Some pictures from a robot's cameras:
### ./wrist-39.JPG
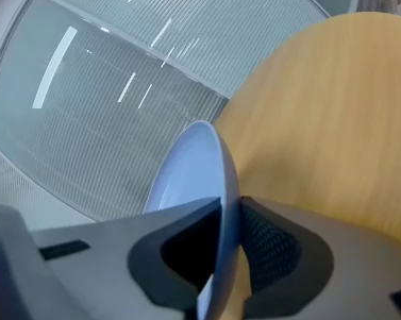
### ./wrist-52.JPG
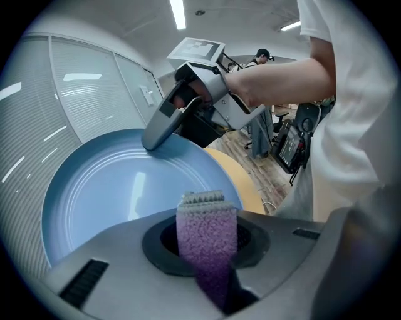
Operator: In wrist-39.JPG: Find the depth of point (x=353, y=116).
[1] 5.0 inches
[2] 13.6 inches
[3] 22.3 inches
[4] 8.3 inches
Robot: [1]
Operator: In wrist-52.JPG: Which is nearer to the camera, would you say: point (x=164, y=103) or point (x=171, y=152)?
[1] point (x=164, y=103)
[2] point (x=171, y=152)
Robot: [1]
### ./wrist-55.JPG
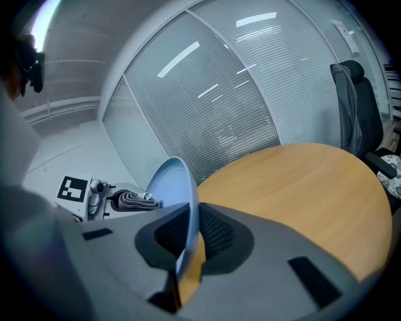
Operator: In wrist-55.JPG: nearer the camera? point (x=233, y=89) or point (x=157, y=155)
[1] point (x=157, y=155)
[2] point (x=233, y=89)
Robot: [2]
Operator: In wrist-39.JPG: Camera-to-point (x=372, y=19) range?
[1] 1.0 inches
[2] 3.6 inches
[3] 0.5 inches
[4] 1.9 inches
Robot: [2]
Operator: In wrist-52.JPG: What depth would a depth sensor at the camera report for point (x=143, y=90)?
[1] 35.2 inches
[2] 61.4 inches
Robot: [2]
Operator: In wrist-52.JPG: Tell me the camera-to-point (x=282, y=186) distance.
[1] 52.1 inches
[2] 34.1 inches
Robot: [2]
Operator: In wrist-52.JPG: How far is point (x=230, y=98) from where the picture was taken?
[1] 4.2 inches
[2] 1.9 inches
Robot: [1]
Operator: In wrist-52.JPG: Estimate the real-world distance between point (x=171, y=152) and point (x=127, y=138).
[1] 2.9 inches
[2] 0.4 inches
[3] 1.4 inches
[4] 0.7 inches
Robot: [1]
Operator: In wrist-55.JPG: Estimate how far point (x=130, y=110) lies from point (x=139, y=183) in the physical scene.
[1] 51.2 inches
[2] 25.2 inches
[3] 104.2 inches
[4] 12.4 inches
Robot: [1]
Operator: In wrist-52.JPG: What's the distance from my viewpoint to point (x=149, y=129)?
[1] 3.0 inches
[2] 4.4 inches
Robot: [2]
